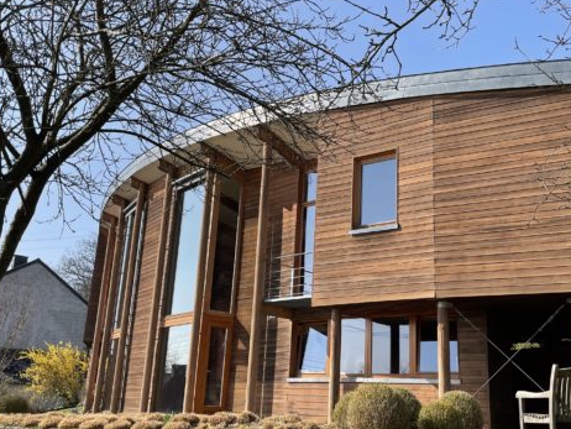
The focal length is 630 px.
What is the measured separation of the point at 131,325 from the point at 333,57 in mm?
15560

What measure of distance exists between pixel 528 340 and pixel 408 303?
2633mm

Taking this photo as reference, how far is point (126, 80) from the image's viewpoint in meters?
4.23

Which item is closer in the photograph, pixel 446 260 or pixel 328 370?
pixel 446 260

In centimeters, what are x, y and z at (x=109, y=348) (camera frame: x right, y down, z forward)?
(-560, 426, 2036)

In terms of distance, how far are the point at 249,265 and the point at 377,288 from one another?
4.76 metres

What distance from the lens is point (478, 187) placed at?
10686 mm

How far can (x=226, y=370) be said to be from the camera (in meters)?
14.9

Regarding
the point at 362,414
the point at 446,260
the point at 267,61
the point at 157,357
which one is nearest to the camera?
the point at 267,61

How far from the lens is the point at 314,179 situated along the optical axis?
48.6ft

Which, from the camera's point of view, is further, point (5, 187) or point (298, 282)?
point (298, 282)

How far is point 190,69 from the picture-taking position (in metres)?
4.29

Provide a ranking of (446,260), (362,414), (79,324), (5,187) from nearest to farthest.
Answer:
(5,187) → (362,414) → (446,260) → (79,324)

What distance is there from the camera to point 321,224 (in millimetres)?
12688

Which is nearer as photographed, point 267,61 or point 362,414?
point 267,61

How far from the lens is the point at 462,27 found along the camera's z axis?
12.9ft

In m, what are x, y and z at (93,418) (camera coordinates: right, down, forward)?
(-3.56, 3.79, 11.86)

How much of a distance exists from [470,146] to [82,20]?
26.7ft

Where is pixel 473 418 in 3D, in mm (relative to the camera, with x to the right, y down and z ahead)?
(2723, 2948, 8859)

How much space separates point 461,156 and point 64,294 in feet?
103

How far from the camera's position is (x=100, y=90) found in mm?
4734

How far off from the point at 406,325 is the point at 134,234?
31.8ft

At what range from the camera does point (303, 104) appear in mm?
4906
